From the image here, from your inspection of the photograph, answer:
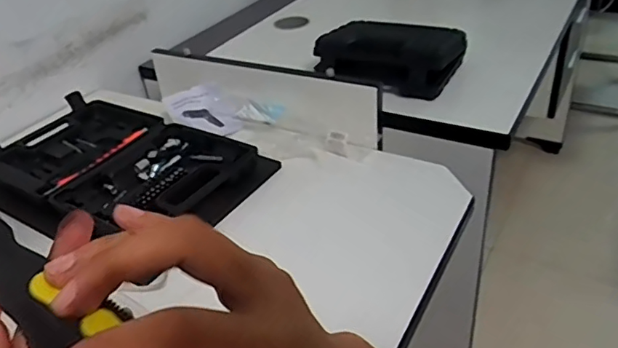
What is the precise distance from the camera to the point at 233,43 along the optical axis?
114.9 centimetres

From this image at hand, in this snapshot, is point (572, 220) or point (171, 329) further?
point (572, 220)

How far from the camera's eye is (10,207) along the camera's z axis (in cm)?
65.5

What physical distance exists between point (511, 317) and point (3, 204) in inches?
55.60

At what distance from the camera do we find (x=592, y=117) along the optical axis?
2.07m

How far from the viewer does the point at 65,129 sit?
77.3 cm

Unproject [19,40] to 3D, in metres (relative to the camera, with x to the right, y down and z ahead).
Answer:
(-0.469, -0.216, 0.830)

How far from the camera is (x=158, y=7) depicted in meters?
1.01

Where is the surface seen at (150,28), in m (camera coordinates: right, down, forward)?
(-0.310, -0.284, 1.016)

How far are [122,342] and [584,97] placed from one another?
2.65 m

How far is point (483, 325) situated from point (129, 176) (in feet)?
4.30

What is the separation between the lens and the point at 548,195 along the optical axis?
5.697 ft

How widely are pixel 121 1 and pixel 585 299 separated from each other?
4.608 feet

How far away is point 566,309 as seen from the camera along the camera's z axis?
1.55 metres

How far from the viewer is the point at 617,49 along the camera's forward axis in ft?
8.01

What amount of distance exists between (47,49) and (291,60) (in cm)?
48.4

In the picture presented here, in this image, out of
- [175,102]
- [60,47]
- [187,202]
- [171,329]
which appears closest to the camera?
[171,329]

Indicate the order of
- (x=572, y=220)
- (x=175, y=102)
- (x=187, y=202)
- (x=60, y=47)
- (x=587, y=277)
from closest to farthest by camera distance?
(x=187, y=202) → (x=175, y=102) → (x=60, y=47) → (x=587, y=277) → (x=572, y=220)

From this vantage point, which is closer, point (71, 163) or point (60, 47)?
point (71, 163)

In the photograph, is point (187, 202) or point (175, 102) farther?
point (175, 102)

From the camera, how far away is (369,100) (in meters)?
0.69

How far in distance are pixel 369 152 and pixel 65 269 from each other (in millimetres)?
552

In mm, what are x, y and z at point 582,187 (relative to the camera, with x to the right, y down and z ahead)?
(891, 42, 1789)
